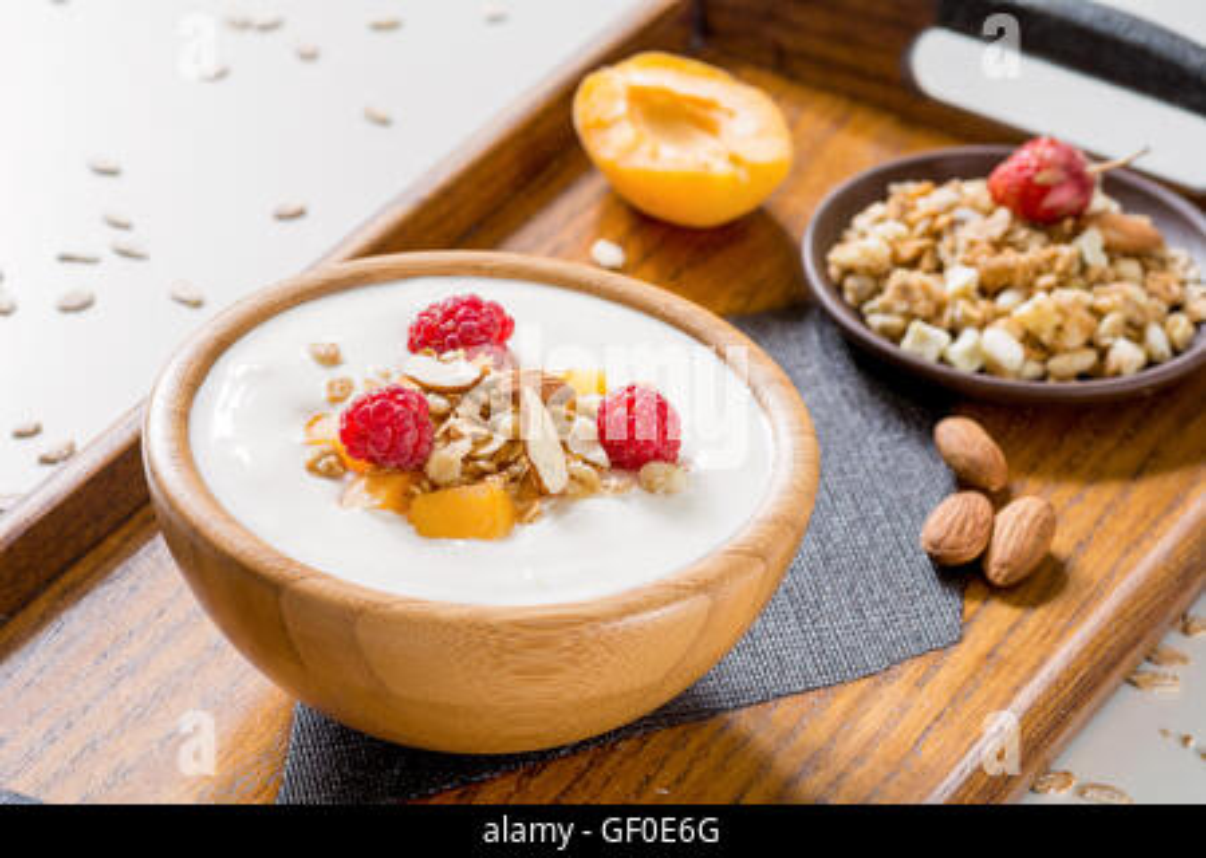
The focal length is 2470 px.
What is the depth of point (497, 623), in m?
0.447
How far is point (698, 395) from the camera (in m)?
0.508
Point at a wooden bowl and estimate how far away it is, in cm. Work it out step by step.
Position in the image: (464, 639)
Opposite edges: (170, 542), (775, 585)
Size in the image = sqrt((775 - 170)^2 + (585 - 542)^2) = 607 px
Actual size: about 11.3 cm
Depth = focal length * actual size / size in the image = 2470 * 11.3 / 607 = 46.0 cm
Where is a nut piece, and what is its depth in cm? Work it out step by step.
Position in the image: (542, 441)
Opposite edges: (526, 387), (558, 492)
Size in the image = sqrt((558 - 526)^2 + (492 - 387)^2) = 110 px
Actual size: about 2.1 cm
Depth = focal length * actual size / size in the image = 2470 * 2.1 / 110 = 47.2 cm
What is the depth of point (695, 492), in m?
0.484
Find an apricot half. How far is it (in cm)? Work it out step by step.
Position in the image: (682, 138)
Opposite edges: (574, 97), (783, 175)
Size in the image = sqrt((783 - 574)^2 + (175 - 97)^2) = 223 px
Actual size: about 5.9 cm
Depth = focal length * actual size / size in the image = 2470 * 5.9 / 223 = 65.3 cm
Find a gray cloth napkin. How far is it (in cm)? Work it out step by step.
Position in the image: (810, 609)
Opposite edges: (285, 803), (944, 470)
Size in the image = sqrt((944 - 285)^2 + (803 - 470)^2) = 738 px
Actual size: about 16.3 cm
Depth = focal length * actual size / size in the image = 2470 * 16.3 / 738 = 54.6 cm
